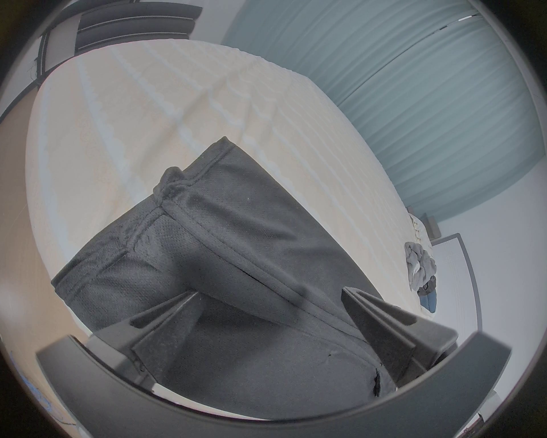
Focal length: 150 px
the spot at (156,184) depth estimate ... 10.1 cm
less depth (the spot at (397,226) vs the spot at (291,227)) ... the spot at (291,227)
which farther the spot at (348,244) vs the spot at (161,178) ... the spot at (348,244)
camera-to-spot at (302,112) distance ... 35.0 cm
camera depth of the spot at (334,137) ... 41.4 cm
